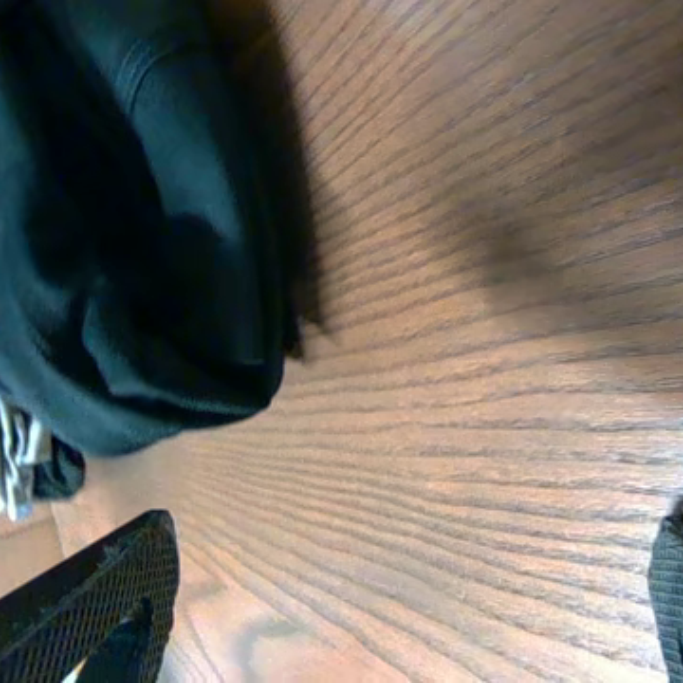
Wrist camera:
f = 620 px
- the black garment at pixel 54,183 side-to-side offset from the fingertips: Left by 90 millimetres
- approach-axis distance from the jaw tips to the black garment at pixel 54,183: 80 millimetres
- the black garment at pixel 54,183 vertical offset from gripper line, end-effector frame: Up by 44 millimetres
